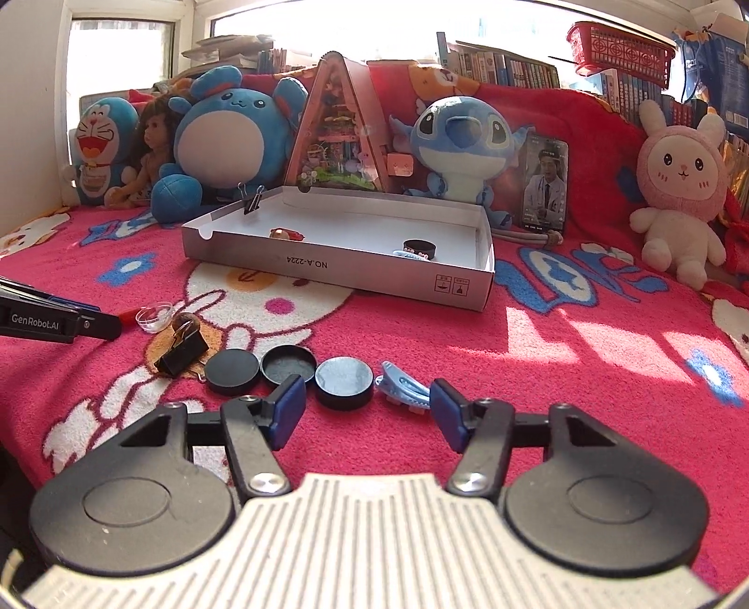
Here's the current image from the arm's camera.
(1) If a tool sweeps the blue hair clip located at <401, 389> rightward in the camera image, does the blue hair clip located at <401, 389> get closer to the binder clip located at <188, 345>?
Solution: no
(2) If this photo were printed on thin paper and held up to a light, would the blue hair clip located at <401, 389> look to the right or left of the binder clip located at <188, 345> when seen from the back?
Solution: left
